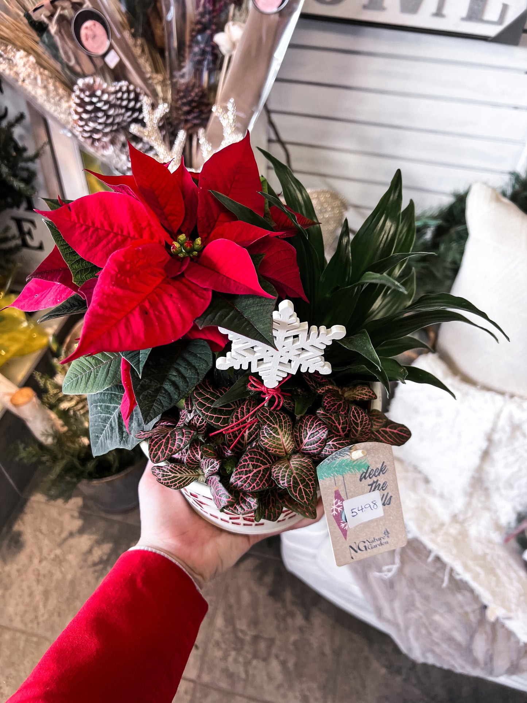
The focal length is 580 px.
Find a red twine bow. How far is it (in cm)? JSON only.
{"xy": [266, 397], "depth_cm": 43.0}
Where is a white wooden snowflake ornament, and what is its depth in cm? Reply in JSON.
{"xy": [286, 351], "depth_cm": 37.2}
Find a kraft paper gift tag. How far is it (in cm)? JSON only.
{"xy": [362, 502], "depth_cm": 42.9}
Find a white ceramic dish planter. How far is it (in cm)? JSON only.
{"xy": [229, 517], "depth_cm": 49.5}
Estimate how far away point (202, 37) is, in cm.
61.9
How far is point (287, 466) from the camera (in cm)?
41.7
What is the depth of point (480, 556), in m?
0.71
